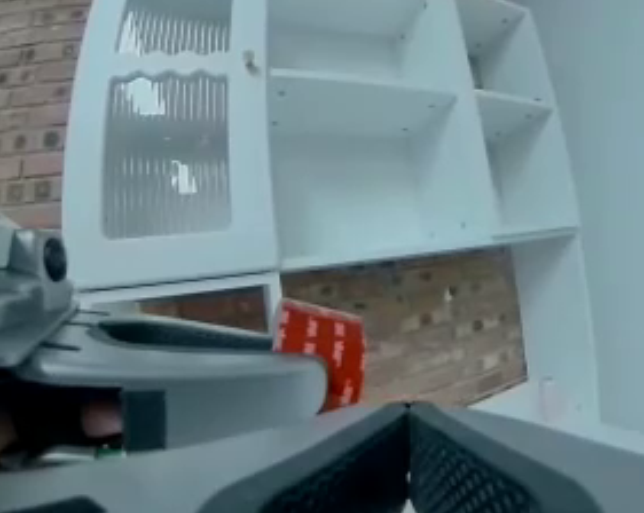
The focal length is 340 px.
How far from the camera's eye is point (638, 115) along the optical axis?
658 millimetres

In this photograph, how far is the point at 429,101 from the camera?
65.9cm

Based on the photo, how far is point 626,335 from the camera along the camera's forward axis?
2.542 ft

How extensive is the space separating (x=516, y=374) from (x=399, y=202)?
2.182 feet

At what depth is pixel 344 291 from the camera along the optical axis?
2.799 ft

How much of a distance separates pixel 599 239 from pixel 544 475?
1140mm

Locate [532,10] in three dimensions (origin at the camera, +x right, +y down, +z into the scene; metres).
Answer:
(0.738, -0.938, 0.948)

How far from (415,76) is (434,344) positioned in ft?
2.326

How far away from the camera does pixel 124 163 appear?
484 millimetres

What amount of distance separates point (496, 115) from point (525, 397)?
30.86 inches

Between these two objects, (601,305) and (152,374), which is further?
(601,305)

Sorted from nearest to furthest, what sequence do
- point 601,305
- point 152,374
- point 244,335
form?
point 152,374
point 244,335
point 601,305

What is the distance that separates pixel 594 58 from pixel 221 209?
3.745 feet

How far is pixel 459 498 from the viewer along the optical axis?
2.80 inches

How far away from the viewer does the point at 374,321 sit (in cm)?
86.4

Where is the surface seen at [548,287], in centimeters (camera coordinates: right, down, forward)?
(58.3, 8.9, 76.9)

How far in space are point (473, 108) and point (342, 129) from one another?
0.993 ft

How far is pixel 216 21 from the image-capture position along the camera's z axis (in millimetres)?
523

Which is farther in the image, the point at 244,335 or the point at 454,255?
the point at 454,255

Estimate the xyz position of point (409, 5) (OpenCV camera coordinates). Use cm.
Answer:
(18.6, -62.9, 72.3)

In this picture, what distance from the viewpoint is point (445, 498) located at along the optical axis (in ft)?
0.254

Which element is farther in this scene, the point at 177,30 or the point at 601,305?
the point at 601,305

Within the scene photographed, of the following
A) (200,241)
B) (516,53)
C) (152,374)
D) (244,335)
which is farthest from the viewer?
(516,53)
